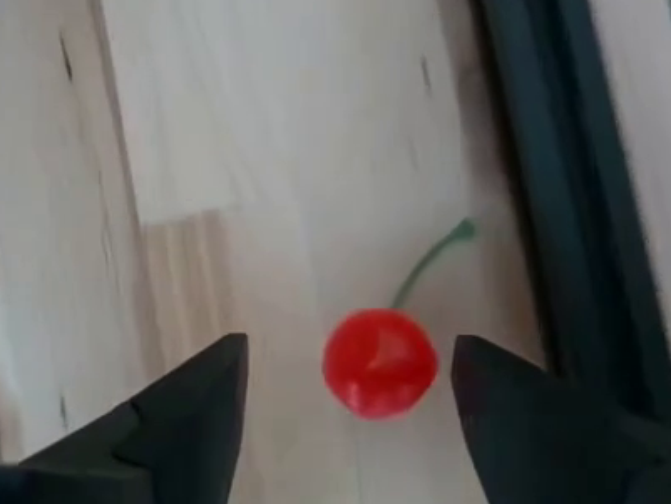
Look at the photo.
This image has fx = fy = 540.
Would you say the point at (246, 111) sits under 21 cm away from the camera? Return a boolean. True
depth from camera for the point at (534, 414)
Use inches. 3.0 in
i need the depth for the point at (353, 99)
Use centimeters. 15.1 cm
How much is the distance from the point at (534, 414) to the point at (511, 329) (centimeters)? 6.9 cm
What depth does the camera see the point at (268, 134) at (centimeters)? 15.2 cm
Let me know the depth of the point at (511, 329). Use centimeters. 14.3 cm
